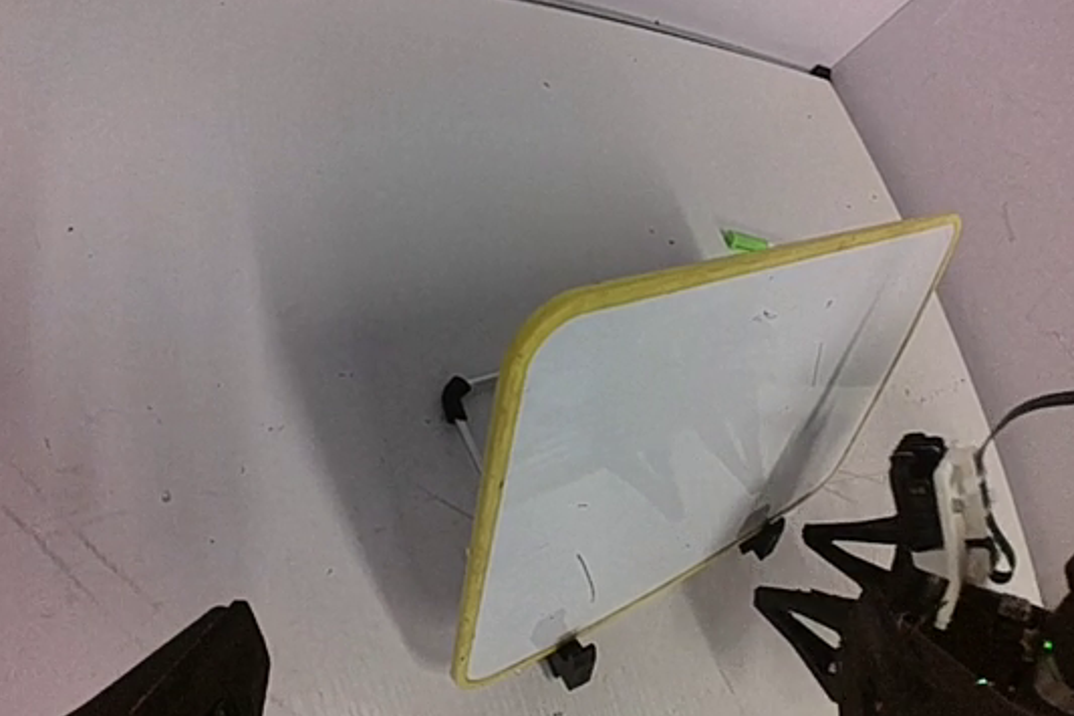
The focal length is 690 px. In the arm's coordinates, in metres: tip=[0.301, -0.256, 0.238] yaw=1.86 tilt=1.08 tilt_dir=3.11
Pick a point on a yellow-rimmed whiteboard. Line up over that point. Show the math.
Yellow-rimmed whiteboard: pixel (678, 404)
Spot straight below the gripper: (287, 651)
Offset right in the picture: about 0.096 m
Offset up in the picture: about 0.089 m
Picture right, in the arm's axes = (cos(yaw), sin(yaw)) = (cos(1.86), sin(1.86)) = (-0.285, 0.958)
Picture up, in the arm's axes = (-sin(yaw), cos(yaw)) = (-0.958, -0.285)
Move = offset right * picture right + offset up * picture up = 0.096 * (-0.285, 0.958) + 0.089 * (-0.958, -0.285) = (-0.113, 0.067) m
Target = tip + move = (0.301, -0.256) + (-0.113, 0.067) = (0.188, -0.189) m
Length of the move = sqrt((-0.113)^2 + 0.067^2) = 0.131 m
Lined up before moving (within 0.02 m)? 0.131 >= 0.02, so no
